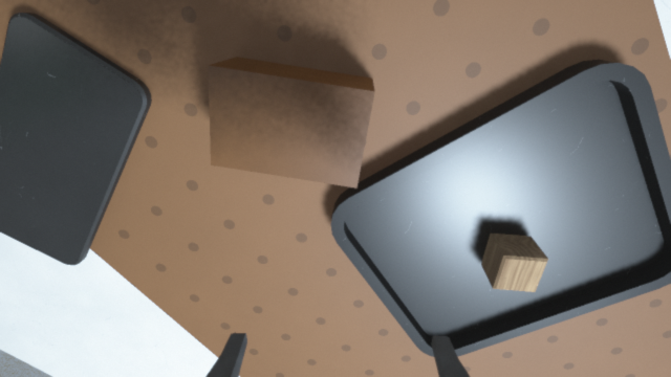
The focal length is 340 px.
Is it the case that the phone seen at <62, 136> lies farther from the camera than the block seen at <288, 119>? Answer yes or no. Yes
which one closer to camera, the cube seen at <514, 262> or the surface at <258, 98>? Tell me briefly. It looks like the surface at <258, 98> is nearer.
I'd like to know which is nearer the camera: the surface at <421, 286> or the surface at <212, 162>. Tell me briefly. It looks like the surface at <212, 162> is nearer.
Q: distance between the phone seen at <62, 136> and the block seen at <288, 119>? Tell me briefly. About 148 millimetres apart.
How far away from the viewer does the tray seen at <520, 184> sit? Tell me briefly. 202 millimetres from the camera.
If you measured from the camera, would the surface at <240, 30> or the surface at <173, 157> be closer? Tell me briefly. The surface at <240, 30> is nearer the lens.
